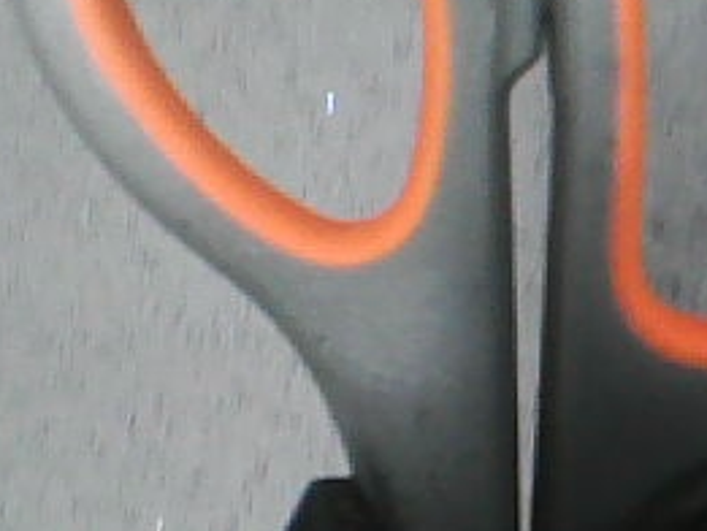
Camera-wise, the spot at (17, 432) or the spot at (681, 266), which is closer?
I'd say the spot at (681, 266).
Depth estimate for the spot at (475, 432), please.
The spot at (475, 432) sits about 114 millimetres away.
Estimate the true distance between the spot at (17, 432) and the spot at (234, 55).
137 millimetres or so.
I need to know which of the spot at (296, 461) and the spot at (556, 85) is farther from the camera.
Looks like the spot at (296, 461).
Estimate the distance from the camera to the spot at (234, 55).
I'd say 427 millimetres.
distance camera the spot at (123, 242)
Roughly 437 millimetres.
